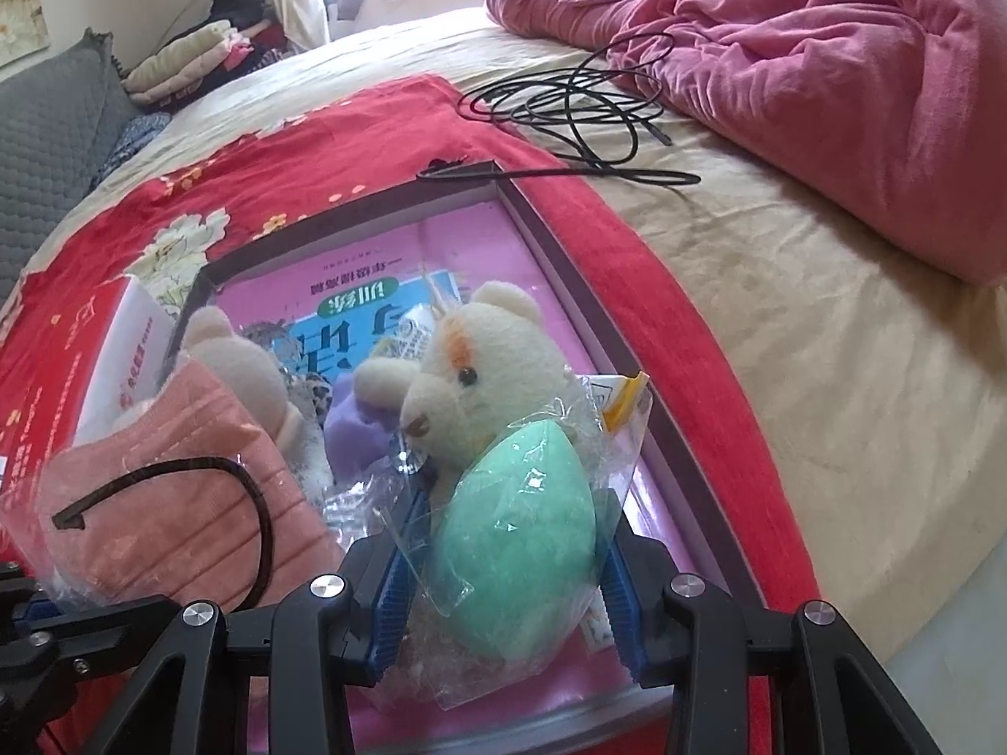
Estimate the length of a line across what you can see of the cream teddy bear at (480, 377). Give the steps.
Real size ≈ 4.9 cm
Opposite edges: (404, 432), (545, 332)
Size in pixels = √((545 − 404)² + (432 − 332)²) = 173 px
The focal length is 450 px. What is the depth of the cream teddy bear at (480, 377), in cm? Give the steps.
Depth = focal length × real size ÷ size in pixels = 450 × 4.9 ÷ 173 = 12.7 cm
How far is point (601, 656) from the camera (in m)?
0.13
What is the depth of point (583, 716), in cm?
10.8
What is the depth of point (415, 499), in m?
0.11
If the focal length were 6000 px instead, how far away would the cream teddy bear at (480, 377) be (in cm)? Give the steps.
Depth = focal length × real size ÷ size in pixels = 6000 × 4.9 ÷ 173 = 169.9 cm
